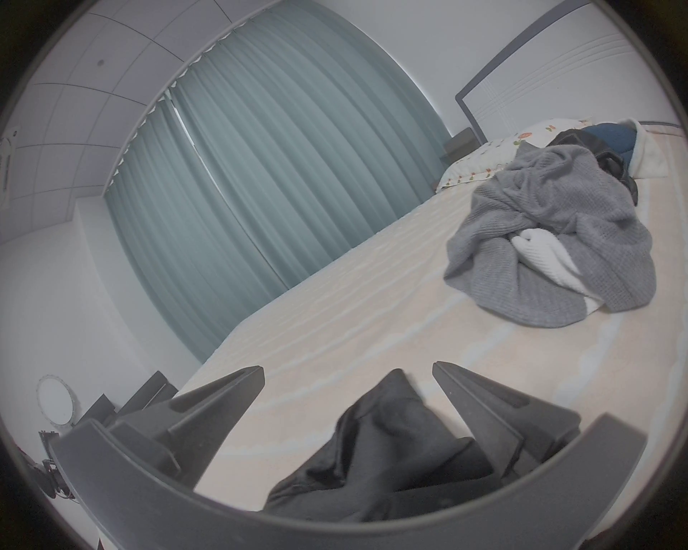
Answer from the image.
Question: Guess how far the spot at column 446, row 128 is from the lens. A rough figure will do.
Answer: about 1.09m

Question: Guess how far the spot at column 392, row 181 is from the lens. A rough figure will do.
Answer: about 1.20m

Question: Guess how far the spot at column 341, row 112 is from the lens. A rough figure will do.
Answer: about 1.05m

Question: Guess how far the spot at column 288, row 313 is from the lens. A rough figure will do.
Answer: about 0.62m

